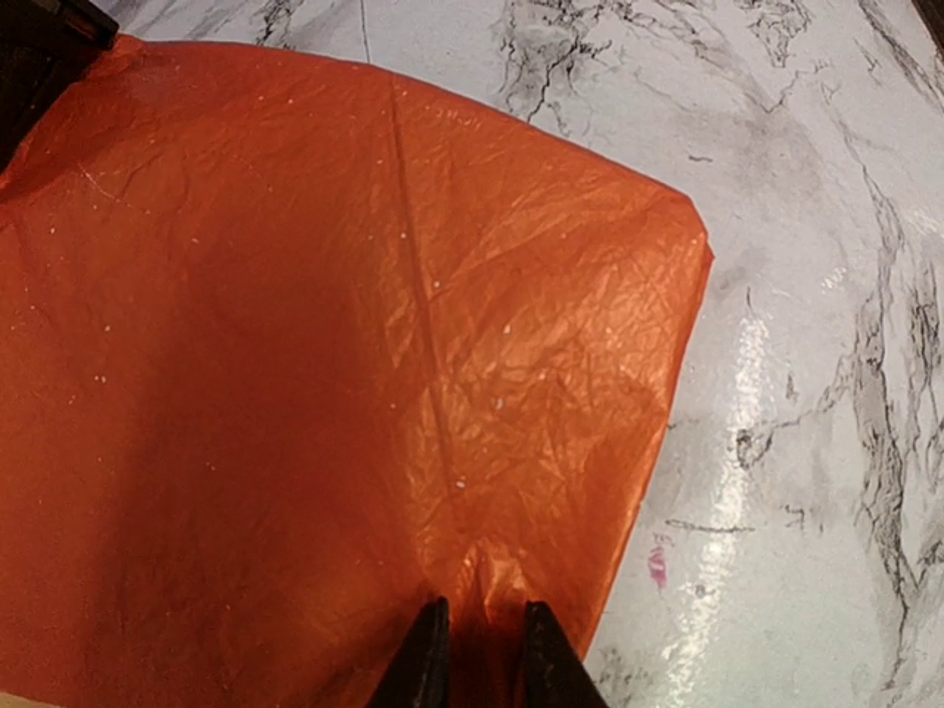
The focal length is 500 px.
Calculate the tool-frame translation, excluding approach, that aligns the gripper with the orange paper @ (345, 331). Left 3.2 cm and up 4.8 cm.
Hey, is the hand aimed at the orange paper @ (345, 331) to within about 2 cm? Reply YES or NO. NO.
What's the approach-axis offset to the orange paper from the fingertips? 4.1 cm.
